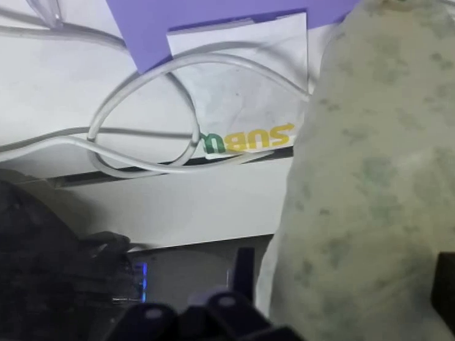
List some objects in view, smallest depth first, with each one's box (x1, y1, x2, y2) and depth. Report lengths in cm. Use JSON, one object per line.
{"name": "white paper napkin", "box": [168, 13, 308, 155], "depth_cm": 46.0}
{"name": "white cable", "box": [87, 73, 201, 179], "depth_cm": 51.3}

